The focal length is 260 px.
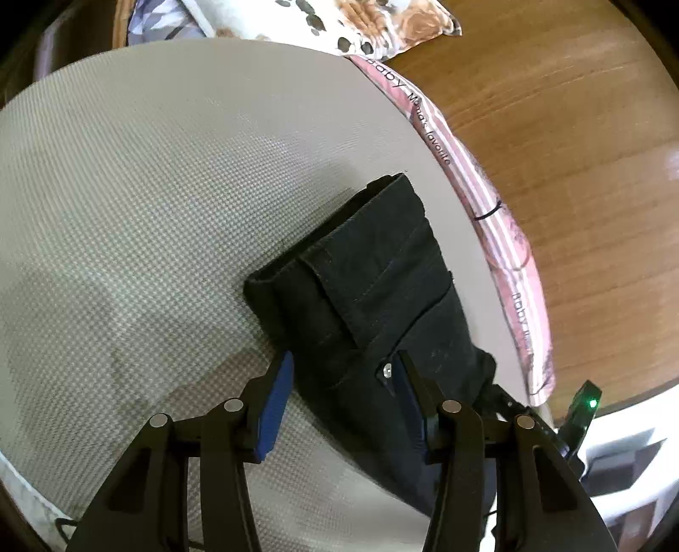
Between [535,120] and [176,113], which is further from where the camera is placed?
[535,120]

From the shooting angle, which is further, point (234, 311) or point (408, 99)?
point (408, 99)

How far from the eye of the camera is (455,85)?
45.0cm

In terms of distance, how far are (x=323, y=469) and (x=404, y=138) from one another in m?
0.44

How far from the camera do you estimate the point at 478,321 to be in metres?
0.37

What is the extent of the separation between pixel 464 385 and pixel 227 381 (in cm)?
23.5

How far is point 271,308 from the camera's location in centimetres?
12.3

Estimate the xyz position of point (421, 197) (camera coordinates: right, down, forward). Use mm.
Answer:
(111, -125, 336)

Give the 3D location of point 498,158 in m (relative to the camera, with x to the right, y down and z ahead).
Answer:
(0.390, -0.323, 0.508)

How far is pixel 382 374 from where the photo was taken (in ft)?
0.48

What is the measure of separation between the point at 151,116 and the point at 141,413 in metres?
0.17

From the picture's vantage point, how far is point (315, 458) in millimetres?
134

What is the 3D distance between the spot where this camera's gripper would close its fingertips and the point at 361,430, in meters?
0.05

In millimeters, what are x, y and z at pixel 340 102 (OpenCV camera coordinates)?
(-1, -235, 271)

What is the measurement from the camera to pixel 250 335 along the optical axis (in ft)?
0.43

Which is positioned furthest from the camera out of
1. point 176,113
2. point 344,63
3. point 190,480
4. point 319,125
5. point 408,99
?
point 408,99

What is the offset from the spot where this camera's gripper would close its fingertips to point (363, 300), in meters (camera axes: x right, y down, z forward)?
(0.011, -0.028, 0.003)

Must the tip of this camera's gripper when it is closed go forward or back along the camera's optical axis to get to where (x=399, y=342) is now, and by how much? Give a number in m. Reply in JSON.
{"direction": "forward", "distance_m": 0.031}

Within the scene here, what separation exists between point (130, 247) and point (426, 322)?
194mm

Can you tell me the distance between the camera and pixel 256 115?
0.568 ft

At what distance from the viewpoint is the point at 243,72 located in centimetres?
17.3

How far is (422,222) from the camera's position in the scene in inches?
7.13

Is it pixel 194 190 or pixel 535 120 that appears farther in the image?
pixel 535 120

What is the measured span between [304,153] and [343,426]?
20.8 centimetres

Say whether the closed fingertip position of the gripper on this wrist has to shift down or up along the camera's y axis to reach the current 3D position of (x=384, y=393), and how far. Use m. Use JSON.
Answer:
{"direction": "down", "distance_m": 0.029}

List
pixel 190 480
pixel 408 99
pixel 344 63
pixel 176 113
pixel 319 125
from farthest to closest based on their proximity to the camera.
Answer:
pixel 408 99
pixel 344 63
pixel 319 125
pixel 176 113
pixel 190 480

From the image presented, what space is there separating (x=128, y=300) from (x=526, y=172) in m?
0.74
